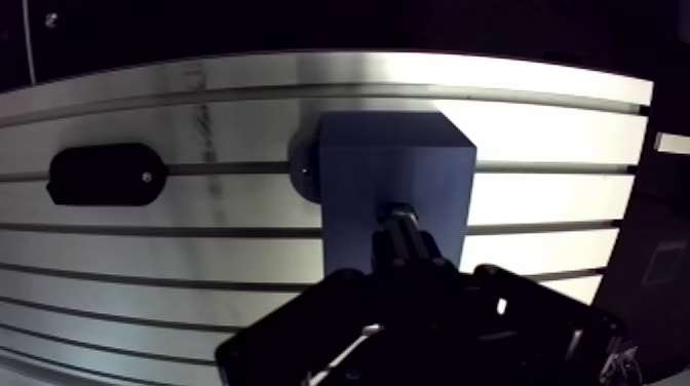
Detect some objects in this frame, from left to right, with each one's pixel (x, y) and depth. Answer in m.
- black plastic part: [118, 175]; 0.244 m
- black plastic part: [303, 147]; 0.244 m

